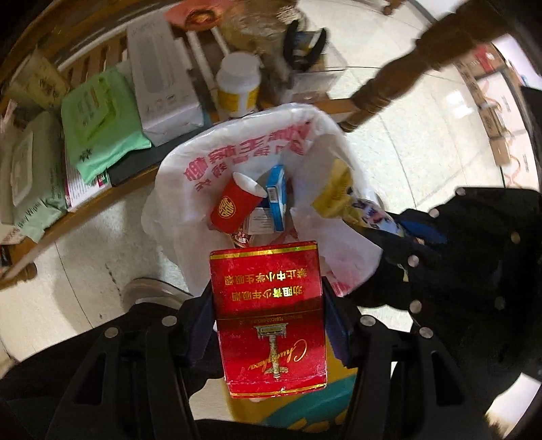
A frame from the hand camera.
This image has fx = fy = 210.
Can you tell how much farther the camera is from the surface at <121, 171> than from the surface at <300, 375>? Roughly is fine. Use a full sentence.
Seen from the camera, the surface at <121, 171> lies further off than the surface at <300, 375> by about 4 inches.
Tell me how far into the scene the surface at <237, 70> sits, measured from the camera. Roughly is fine. Use a full sentence.
Measured from the camera, the surface at <237, 70> is 6 inches away.
Which is at less depth: the surface at <238, 126> or the surface at <245, 217>? Use a full sentence.
The surface at <238, 126> and the surface at <245, 217> differ in depth, and the closer of them is the surface at <238, 126>.
Less than 6.1 inches from the camera: is that where the surface at <194, 208> is?
no
